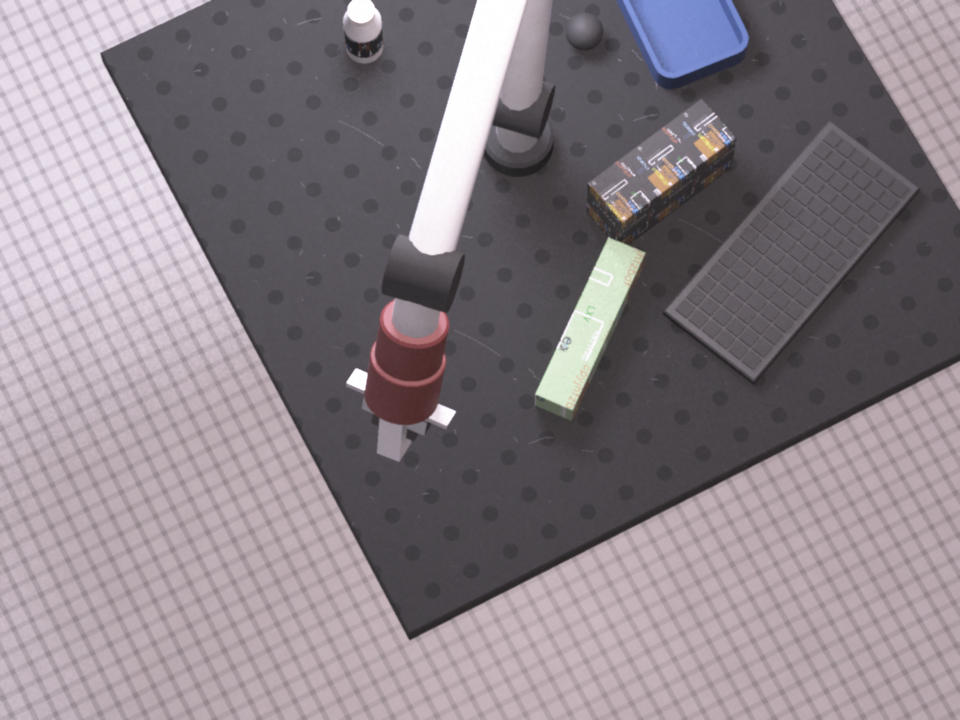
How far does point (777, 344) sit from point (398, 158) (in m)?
0.482

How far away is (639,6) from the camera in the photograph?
4063 millimetres

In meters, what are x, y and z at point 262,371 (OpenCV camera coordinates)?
(-0.290, 0.015, 4.699)

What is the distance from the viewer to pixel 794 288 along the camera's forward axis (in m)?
3.936

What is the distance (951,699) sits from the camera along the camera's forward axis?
454.7 centimetres

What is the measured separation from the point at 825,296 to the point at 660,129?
0.263m

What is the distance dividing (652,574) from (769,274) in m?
0.766

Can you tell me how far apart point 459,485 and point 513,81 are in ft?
1.472

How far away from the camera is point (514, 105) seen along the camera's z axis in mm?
3861

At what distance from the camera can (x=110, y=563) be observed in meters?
4.615

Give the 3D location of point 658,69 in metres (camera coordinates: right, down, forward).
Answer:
(0.203, -0.330, 4.004)

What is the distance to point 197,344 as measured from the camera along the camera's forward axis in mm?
4712

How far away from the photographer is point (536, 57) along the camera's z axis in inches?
149.05

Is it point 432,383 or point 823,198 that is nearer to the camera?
point 432,383

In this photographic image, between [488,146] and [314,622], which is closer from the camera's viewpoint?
[488,146]

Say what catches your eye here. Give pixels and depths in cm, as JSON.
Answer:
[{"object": "box", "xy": [590, 329], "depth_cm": 389.9}, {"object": "bottle", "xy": [363, 31], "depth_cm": 397.3}]

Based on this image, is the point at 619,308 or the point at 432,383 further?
the point at 619,308

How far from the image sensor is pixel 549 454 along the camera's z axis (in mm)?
3893
